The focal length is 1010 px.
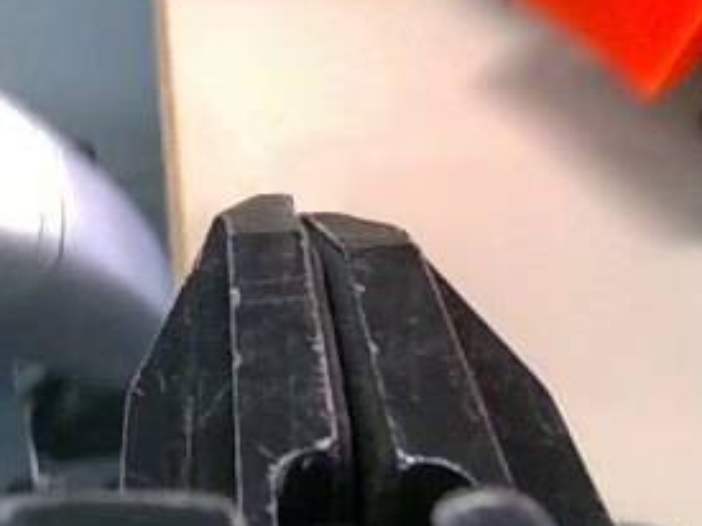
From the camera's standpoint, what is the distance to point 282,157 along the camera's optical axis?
0.424 feet

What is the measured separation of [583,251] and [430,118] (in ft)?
0.083

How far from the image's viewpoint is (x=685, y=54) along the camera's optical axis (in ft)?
0.387

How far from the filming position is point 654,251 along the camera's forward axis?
131 mm

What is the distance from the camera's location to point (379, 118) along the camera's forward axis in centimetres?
13.3

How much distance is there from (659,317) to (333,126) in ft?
0.152

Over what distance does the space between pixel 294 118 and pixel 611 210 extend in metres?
0.041

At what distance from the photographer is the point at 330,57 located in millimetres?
136

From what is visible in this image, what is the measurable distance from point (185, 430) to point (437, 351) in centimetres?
1.9

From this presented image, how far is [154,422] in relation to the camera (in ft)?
0.219

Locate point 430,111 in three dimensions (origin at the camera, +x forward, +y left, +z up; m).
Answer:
(0.135, -0.010, 0.020)

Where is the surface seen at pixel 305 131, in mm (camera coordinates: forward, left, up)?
(131, 6, 17)

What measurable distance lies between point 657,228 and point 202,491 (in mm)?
87

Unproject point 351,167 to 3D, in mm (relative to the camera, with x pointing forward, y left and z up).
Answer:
(130, 0, 12)

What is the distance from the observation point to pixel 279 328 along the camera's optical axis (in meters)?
0.072

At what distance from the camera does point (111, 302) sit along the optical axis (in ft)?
1.317

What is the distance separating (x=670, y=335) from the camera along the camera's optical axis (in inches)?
5.03

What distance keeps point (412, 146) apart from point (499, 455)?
2.82 inches
